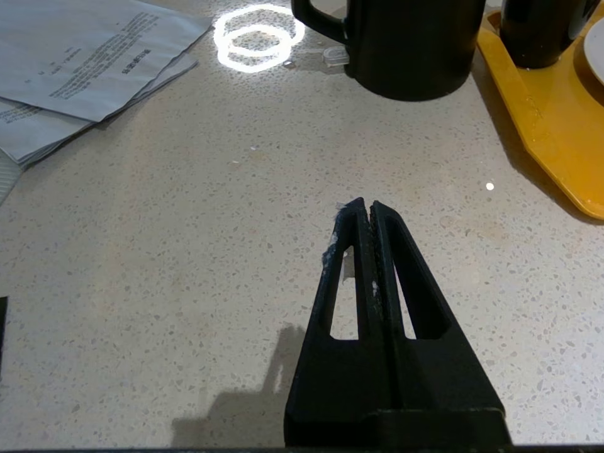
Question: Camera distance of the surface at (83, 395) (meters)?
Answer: 0.284 meters or so.

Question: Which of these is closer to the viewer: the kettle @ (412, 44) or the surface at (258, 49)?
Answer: The kettle @ (412, 44) is closest.

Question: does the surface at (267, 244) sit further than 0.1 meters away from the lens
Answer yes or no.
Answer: yes

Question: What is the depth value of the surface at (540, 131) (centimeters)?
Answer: I'd estimate 34.4 centimeters.

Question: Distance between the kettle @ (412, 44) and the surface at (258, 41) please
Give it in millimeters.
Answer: They're about 203 millimeters apart.

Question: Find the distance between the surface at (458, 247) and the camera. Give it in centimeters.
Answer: 31.9 centimeters, roughly.

